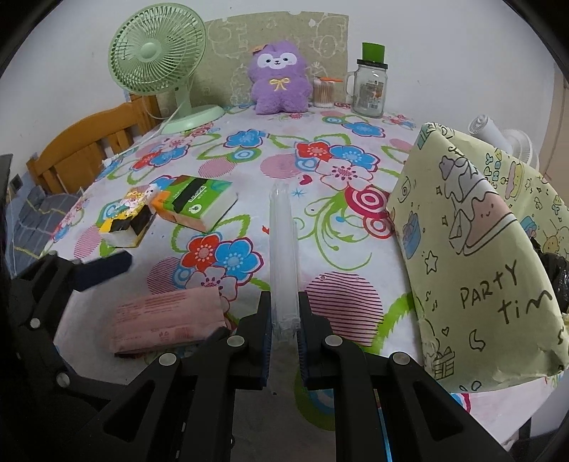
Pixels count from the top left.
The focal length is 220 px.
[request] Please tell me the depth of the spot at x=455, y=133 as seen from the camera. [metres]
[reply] 0.108 m.
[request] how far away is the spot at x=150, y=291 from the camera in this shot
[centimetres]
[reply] 15.2 cm.
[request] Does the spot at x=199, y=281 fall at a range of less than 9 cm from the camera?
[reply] No.
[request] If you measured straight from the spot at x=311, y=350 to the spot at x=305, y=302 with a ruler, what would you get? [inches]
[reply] 1.2 in.
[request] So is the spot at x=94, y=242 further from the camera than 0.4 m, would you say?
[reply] No.
